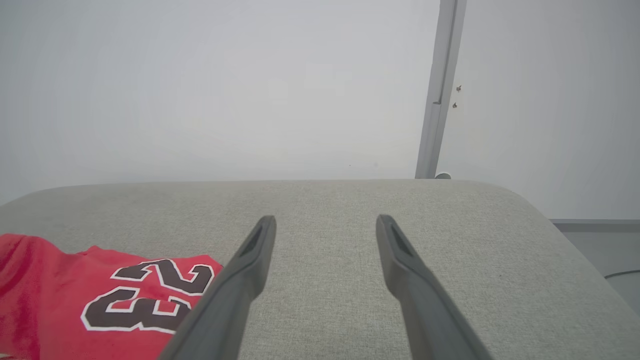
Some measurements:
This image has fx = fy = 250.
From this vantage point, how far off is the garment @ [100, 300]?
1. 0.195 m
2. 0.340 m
1.
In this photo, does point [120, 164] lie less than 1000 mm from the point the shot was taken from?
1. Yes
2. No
1.
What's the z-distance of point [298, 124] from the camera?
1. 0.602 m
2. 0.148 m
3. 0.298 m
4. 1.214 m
1.
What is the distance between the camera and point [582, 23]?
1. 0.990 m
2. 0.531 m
2.
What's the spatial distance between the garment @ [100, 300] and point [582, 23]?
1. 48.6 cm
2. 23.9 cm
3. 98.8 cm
3.
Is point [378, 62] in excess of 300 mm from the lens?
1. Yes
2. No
1.
